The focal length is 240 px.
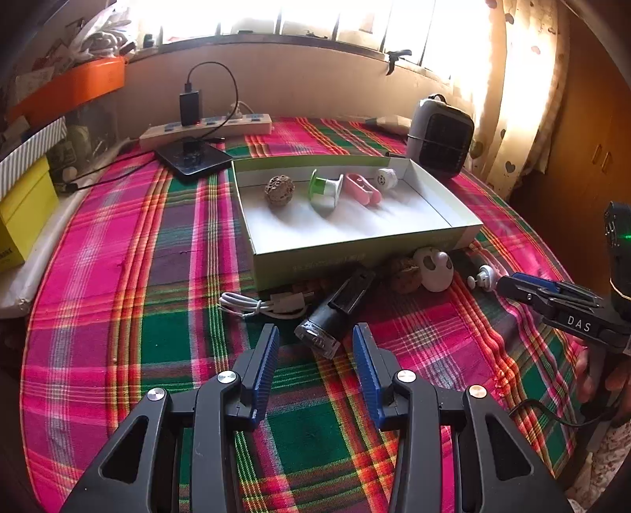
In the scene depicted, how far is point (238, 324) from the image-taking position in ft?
0.487

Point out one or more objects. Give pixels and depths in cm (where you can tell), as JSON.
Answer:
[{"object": "shallow box", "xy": [355, 253], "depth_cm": 17.1}, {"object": "black cylinder", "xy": [335, 312], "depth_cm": 14.0}, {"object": "white cable", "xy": [256, 306]}]

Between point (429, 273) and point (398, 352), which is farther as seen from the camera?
point (429, 273)

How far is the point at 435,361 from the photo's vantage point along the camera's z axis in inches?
5.78

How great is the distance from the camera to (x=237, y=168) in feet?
0.761

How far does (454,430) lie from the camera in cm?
6.1

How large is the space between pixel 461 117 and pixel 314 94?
37.2 centimetres

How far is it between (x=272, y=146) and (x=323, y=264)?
0.262 metres

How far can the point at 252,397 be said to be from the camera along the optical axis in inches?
2.83

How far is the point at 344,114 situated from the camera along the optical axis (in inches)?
21.89

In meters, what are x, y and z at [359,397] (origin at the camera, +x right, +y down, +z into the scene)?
(0.026, 0.076, 0.127)

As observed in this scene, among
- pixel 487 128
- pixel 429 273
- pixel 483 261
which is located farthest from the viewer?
pixel 487 128

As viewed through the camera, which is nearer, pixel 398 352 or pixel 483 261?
pixel 398 352

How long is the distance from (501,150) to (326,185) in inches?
35.73

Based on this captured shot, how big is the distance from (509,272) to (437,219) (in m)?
0.116

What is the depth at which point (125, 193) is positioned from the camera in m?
0.228

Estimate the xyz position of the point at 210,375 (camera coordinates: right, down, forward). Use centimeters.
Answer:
(-6.1, 6.3, 12.3)

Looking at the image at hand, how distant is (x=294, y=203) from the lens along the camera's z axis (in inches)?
9.46
